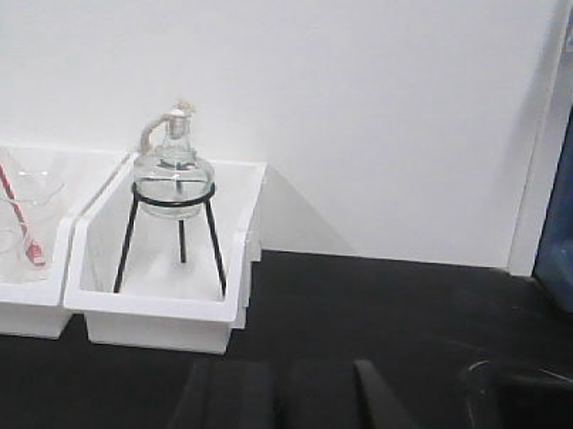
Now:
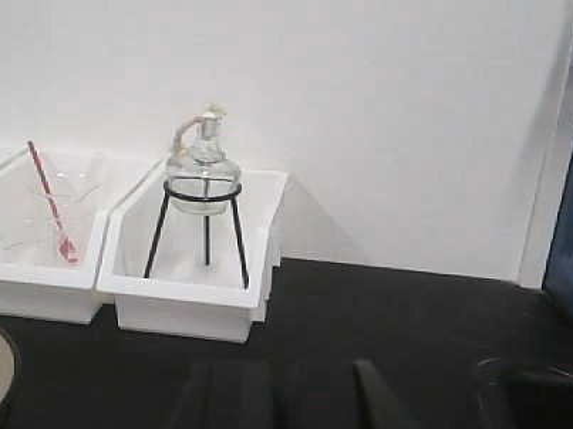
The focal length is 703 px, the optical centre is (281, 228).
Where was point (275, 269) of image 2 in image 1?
[254, 265]
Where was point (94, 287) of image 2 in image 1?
[60, 304]
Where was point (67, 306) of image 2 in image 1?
[34, 321]
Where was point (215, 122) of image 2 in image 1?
[184, 120]
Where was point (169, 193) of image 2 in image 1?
[138, 198]
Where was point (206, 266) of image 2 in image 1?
[182, 264]
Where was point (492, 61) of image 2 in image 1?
[480, 42]
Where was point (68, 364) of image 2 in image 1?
[37, 388]
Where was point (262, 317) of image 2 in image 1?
[241, 325]
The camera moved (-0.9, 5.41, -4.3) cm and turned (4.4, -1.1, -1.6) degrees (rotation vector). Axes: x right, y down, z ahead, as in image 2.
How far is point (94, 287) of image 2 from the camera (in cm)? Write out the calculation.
Same point in image 1: (60, 304)
Lens distortion: small
With the camera's turn undone = (60, 304) rotated by (-4.4, 1.1, 1.6) degrees = (70, 352)
Parallax in y = 352 - 287 = 65 px
Pixels from centre = 352 - 228 = 124 px
Depth = (focal length × move down - pixels from centre × move ahead) / parallax = (703 × 5.41 - 124 × (-4.3)) / 65 = (3803.23 - (-533.2)) / 65 = 4336.43 / 65 = 66.7 cm
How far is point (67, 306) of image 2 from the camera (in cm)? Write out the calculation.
Same point in image 1: (34, 321)
Lens distortion: small
With the camera's turn undone = (34, 321) rotated by (-4.4, 1.1, 1.6) degrees = (43, 369)
Parallax in y = 369 - 306 = 63 px
Pixels from centre = 369 - 228 = 141 px
Depth = (focal length × move down - pixels from centre × move ahead) / parallax = (703 × 5.41 - 141 × (-4.3)) / 63 = (3803.23 - (-606.3)) / 63 = 4409.53 / 63 = 70.0 cm
